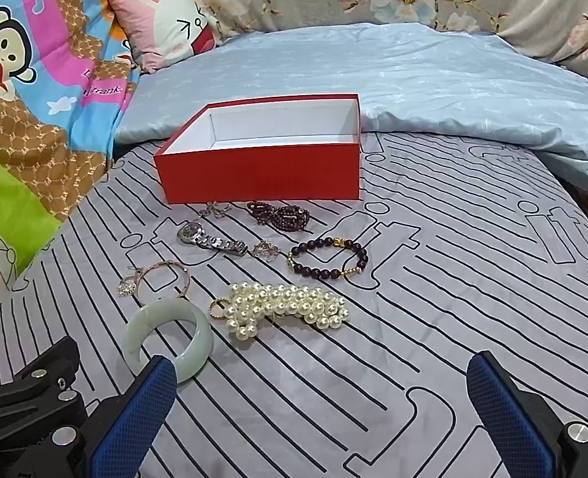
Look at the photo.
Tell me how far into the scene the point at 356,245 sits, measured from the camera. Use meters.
0.317 m or so.
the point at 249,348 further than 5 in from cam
Yes
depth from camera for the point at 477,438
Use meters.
The depth is 0.174 m.
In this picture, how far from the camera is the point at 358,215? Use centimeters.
Approximately 35.7 cm.
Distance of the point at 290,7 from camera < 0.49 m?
No
